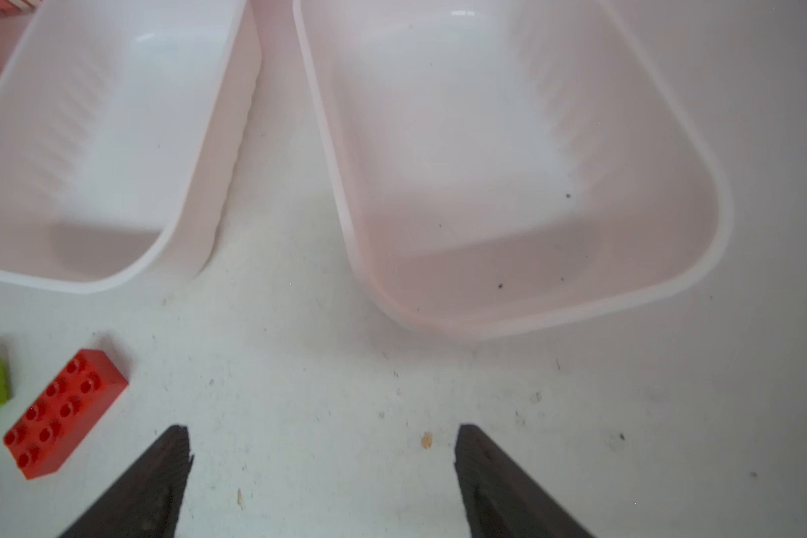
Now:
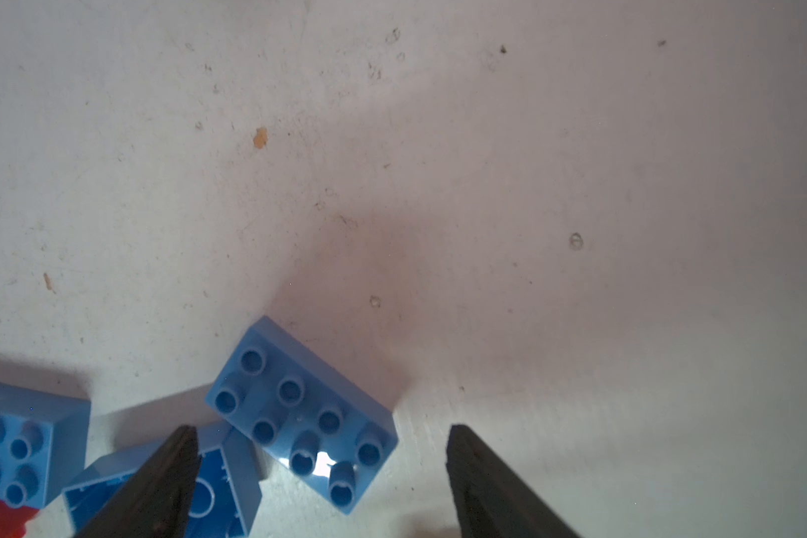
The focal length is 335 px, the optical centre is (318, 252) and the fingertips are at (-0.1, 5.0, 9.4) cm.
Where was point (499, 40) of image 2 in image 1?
[618, 428]
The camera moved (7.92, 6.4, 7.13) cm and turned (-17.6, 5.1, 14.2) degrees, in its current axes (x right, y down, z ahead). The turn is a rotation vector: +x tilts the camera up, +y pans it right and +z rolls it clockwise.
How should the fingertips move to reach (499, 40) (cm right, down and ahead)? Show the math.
Same point in image 1: (618, 428)
Lens distortion: small, but non-square pixels can throw off triangulation
Depth by eye ≈ 12.6 cm
Right of the camera ≈ 6.8 cm
Down from the camera ≈ -7.5 cm
Offset = (right, down, depth) - fingertips = (6.8, -7.5, 12.6) - (-0.1, 5.0, 9.4) = (6.9, -12.5, 3.2) cm
Would closing now pinch that exact spot? no
